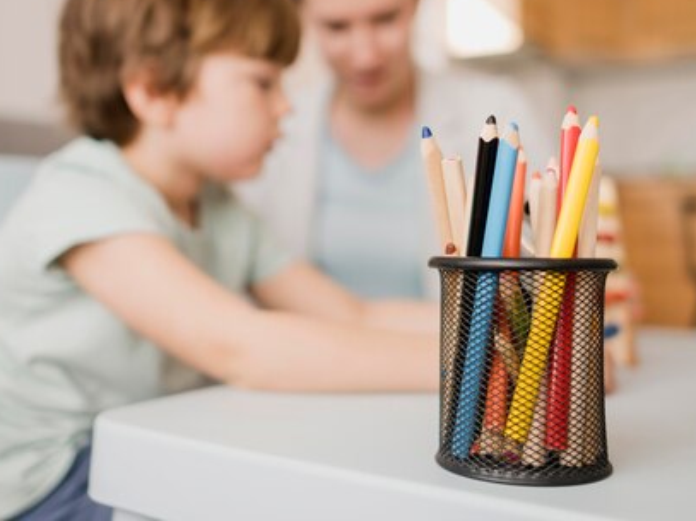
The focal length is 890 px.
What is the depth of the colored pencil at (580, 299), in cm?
44.6
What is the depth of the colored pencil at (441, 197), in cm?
48.8
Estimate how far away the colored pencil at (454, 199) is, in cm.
48.2
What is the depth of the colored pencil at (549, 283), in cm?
43.6
